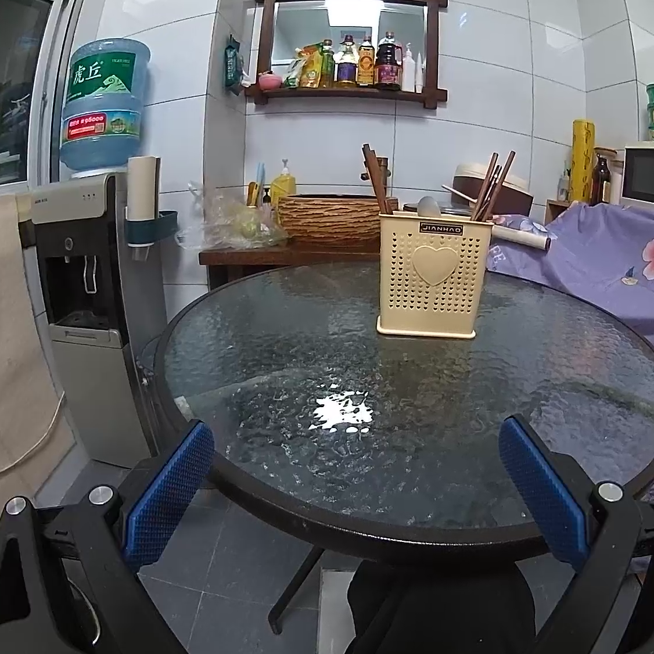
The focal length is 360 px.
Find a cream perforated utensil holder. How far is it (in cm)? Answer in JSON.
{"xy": [431, 258], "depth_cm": 42.6}
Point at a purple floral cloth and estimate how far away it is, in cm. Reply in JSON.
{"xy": [643, 270], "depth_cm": 74.1}
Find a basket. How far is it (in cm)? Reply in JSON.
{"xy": [334, 221], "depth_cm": 96.8}
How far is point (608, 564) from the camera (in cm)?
4.4
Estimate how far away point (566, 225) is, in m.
1.11
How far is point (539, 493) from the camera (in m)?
0.08
